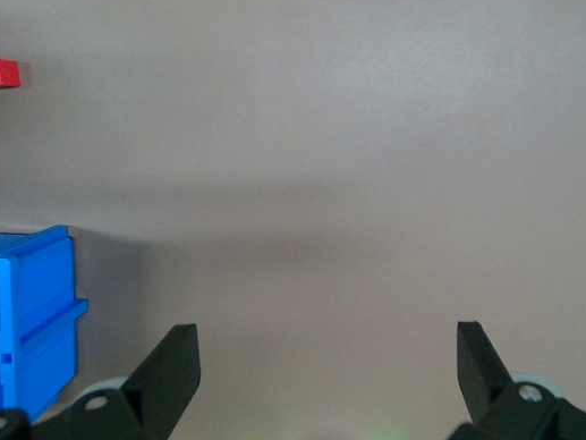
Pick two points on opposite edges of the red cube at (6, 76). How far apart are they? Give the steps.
Physical span ≈ 4.0 cm
Opposite edges: (6, 59), (6, 87)
Span in pixels = 87 - 59 = 28 px
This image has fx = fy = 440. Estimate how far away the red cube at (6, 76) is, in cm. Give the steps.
Distance from the camera = focal length * physical span / span in pixels = 440 * 4.0 / 28 = 62.9 cm
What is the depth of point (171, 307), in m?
0.678
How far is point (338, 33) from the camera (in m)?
0.625
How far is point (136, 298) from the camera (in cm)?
67.6
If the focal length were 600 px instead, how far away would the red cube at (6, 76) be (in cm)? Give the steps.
Distance from the camera = focal length * physical span / span in pixels = 600 * 4.0 / 28 = 85.7 cm
